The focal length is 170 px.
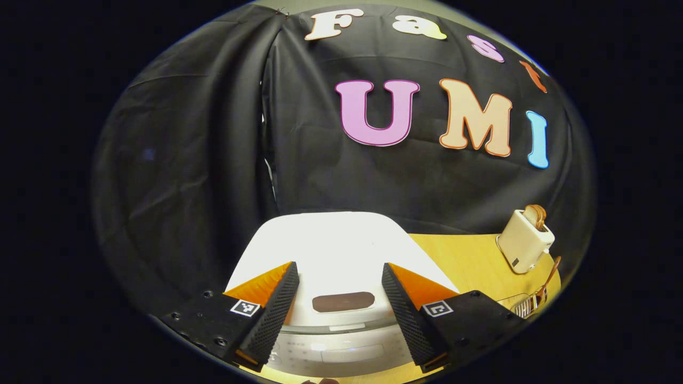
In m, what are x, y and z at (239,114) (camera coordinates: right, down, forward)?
(-0.359, -0.319, 0.463)

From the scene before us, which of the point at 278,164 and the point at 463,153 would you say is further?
the point at 278,164

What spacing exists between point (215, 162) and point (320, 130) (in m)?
0.390

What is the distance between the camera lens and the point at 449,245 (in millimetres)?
452

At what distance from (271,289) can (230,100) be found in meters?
0.632

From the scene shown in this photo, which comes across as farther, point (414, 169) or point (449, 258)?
point (414, 169)

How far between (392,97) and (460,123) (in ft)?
0.807

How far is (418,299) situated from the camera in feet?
0.261

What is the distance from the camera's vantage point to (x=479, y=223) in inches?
21.57

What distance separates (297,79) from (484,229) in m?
1.076

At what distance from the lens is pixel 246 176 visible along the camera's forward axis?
0.559m

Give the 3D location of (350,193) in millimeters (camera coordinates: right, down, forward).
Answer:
(35, -5, 651)

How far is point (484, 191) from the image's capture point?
1.595 ft

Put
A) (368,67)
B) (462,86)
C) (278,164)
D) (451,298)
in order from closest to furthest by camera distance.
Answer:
(451,298), (462,86), (368,67), (278,164)

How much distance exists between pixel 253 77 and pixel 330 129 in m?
0.408

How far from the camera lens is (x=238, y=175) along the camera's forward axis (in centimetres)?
52.8

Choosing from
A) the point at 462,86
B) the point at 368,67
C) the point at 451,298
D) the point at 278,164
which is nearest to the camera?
the point at 451,298

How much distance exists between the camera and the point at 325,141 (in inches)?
23.39

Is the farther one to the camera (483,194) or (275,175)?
(275,175)

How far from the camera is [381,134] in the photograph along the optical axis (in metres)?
0.533

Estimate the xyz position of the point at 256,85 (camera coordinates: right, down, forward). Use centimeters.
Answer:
(-32.6, -47.9, 47.2)

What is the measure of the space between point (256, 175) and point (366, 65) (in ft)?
2.096

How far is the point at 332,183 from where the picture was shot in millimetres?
648
